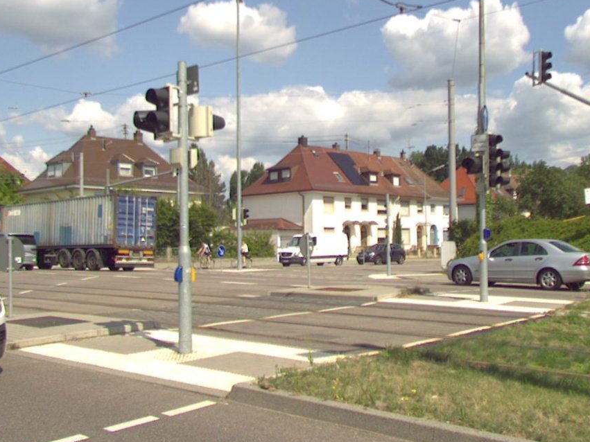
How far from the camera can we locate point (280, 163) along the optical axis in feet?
227

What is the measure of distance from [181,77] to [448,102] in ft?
93.9

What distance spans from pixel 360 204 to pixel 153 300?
53015 mm

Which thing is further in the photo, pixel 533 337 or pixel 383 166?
pixel 383 166

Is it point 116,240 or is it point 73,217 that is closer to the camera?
point 116,240

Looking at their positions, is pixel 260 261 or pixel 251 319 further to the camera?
pixel 260 261

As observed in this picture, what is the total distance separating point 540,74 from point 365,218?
5079 cm

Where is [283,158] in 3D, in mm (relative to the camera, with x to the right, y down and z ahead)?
(-1206, -5995, 69043)

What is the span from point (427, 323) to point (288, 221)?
177 ft

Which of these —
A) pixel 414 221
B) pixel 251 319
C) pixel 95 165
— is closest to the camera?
pixel 251 319

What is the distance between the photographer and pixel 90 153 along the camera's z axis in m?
60.6

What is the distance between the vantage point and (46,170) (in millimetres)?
60744

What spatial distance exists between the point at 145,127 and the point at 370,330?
4.63 metres

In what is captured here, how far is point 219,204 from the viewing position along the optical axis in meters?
59.7

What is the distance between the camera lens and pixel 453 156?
34943 millimetres

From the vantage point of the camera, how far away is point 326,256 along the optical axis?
49.1 metres

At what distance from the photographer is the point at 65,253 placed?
3626 cm

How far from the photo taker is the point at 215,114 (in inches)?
340

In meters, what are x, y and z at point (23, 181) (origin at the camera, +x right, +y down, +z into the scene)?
(-26.30, -3.67, 65.98)

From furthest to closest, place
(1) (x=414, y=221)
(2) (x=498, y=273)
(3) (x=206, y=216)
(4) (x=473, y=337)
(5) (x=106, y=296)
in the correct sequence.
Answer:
(1) (x=414, y=221)
(3) (x=206, y=216)
(2) (x=498, y=273)
(5) (x=106, y=296)
(4) (x=473, y=337)

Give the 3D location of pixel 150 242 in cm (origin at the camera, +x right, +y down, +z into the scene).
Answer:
(-706, 101, 3338)

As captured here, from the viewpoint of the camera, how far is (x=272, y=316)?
1262 centimetres

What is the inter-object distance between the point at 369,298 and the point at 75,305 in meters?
6.55
